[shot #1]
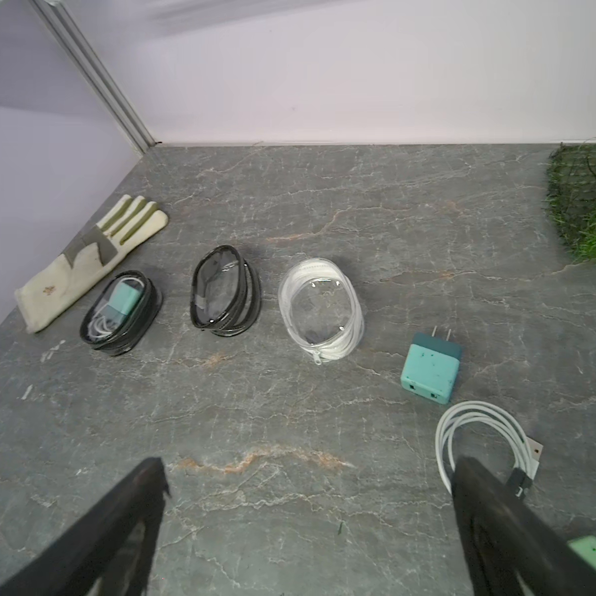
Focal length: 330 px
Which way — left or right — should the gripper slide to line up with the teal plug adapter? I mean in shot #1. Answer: right
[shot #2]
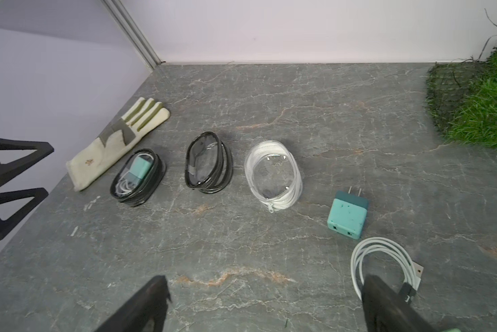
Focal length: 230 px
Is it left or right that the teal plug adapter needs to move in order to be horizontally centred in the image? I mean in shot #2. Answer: left
